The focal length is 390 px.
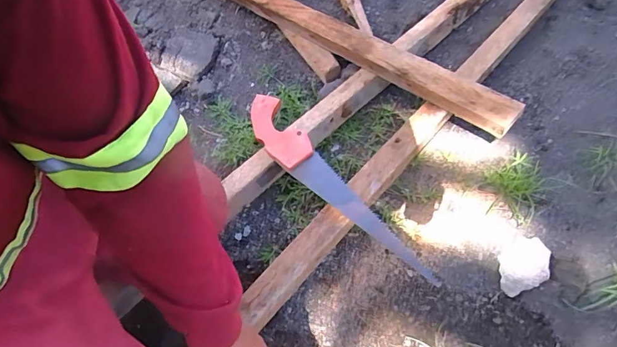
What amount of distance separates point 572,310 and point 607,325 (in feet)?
0.147

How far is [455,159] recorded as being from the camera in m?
0.699

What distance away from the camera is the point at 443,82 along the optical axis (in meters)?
0.649

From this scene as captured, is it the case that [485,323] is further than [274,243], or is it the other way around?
[274,243]

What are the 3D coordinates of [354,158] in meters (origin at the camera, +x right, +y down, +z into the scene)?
(0.086, -0.028, 0.732)

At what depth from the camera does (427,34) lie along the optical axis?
2.579ft

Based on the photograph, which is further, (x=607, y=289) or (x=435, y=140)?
(x=435, y=140)

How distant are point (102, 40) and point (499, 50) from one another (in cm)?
70.6

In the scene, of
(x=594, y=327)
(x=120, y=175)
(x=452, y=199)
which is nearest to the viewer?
(x=120, y=175)

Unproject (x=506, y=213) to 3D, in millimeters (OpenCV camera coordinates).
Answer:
(320, 64, 626)

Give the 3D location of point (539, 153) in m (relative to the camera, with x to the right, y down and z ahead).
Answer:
(0.402, -0.034, 0.672)

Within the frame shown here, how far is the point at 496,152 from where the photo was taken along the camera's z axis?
678mm

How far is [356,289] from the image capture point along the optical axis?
0.617 meters

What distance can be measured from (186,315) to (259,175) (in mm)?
331

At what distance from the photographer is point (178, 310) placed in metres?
0.384

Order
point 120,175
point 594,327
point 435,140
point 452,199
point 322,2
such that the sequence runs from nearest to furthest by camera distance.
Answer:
point 120,175 < point 594,327 < point 452,199 < point 435,140 < point 322,2

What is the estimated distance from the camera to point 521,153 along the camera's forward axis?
2.148 ft

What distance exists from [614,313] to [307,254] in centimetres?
43.2

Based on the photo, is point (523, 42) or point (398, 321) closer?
point (398, 321)

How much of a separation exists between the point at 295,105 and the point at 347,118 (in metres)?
0.118

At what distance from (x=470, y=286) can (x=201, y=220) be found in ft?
1.448

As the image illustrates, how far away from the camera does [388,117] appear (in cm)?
77.5

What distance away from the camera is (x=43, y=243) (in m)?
0.409
